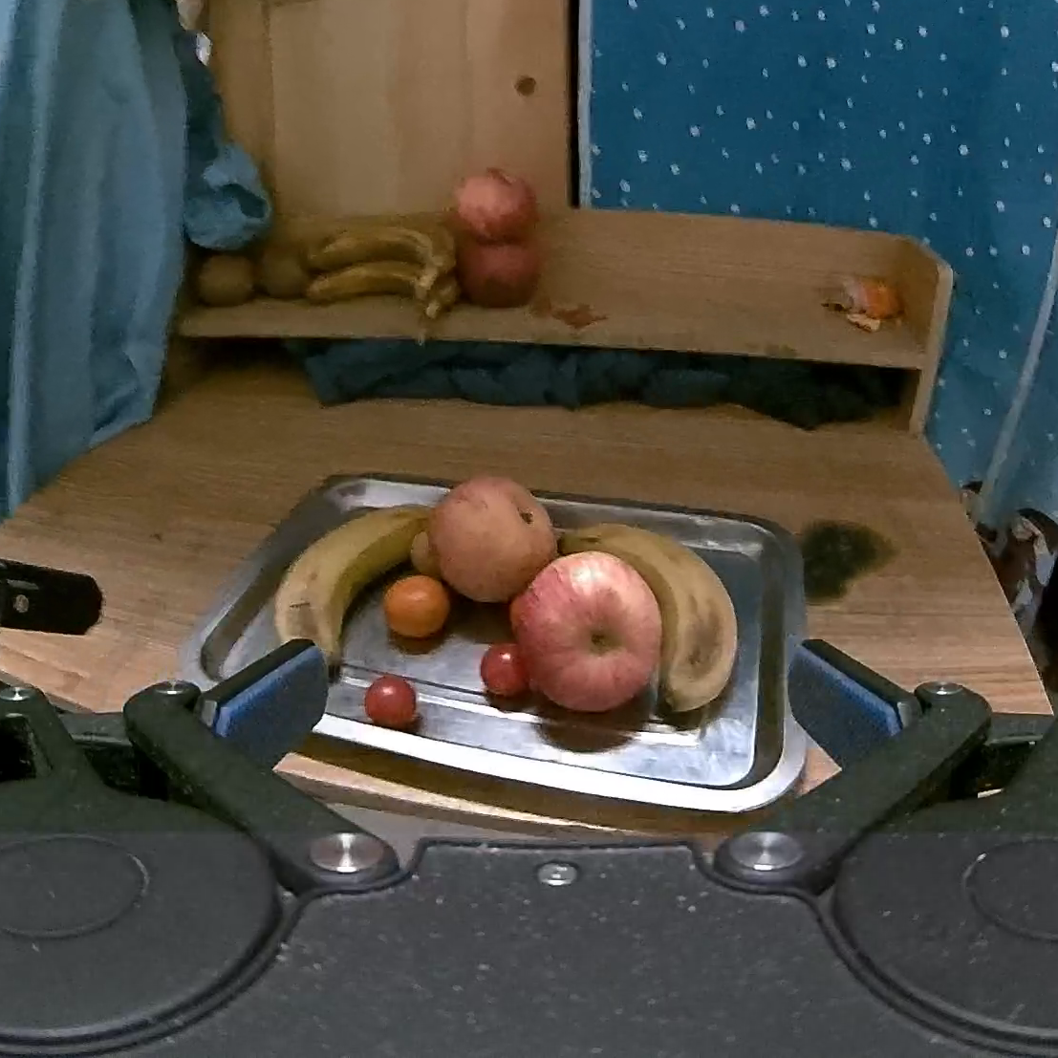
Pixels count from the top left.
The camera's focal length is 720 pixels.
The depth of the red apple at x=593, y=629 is 29.0 cm.
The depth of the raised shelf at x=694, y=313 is 56.0 cm.
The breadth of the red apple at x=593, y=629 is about 6.3 cm.
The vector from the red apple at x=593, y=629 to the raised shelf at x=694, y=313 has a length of 34.5 cm.
